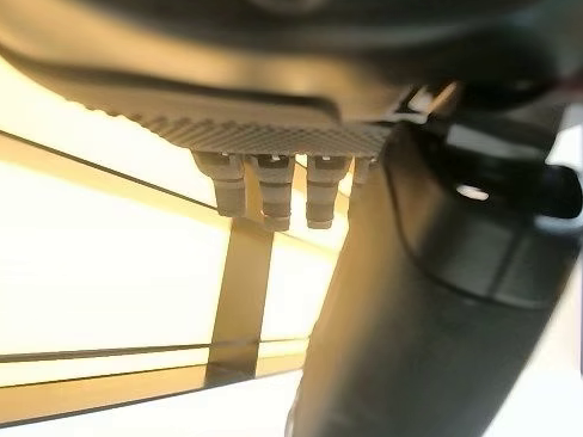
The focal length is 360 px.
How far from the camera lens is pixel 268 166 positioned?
0.13m

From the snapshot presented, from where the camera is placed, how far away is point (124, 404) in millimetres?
448

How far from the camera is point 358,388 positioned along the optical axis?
0.227 feet

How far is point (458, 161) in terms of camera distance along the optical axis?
2.18 inches

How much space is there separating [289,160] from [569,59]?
0.271 ft

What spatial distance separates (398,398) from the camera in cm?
6.6

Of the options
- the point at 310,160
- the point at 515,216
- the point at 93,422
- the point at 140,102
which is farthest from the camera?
the point at 93,422

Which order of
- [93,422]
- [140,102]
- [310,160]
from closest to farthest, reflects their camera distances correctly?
[140,102] → [310,160] → [93,422]

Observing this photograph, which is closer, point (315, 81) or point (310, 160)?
point (315, 81)

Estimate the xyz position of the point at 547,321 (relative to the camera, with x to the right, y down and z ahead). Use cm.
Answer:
(4.0, 1.6, 5.3)

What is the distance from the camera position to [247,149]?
0.294 feet

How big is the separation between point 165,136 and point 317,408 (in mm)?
70

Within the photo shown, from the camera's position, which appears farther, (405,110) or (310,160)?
(310,160)

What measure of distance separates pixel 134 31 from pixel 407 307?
0.182 feet

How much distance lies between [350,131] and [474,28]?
1.27 inches

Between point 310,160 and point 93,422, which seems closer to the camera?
point 310,160

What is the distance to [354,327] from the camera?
0.222 ft

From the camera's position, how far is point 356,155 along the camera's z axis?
0.09m

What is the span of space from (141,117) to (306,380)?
0.07m

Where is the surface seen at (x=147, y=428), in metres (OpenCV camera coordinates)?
(-0.158, 0.231, 0.395)

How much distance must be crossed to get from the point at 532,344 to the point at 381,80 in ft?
0.16

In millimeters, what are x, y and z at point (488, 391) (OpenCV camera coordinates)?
(36, 31, 61)

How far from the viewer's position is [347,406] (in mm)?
72
